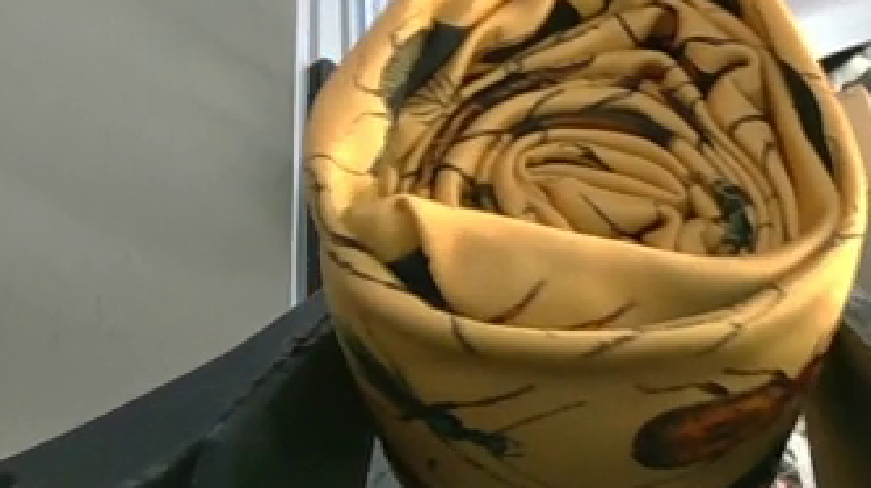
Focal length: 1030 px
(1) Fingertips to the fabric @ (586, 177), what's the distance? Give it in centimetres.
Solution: 3.8 centimetres
